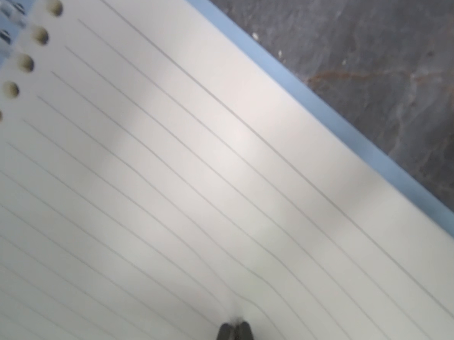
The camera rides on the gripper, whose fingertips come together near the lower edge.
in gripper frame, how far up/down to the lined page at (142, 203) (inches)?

Go 1.7 in up.

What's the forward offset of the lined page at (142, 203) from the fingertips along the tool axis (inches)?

That'd be 0.6 in.

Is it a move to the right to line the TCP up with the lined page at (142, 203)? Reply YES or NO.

NO

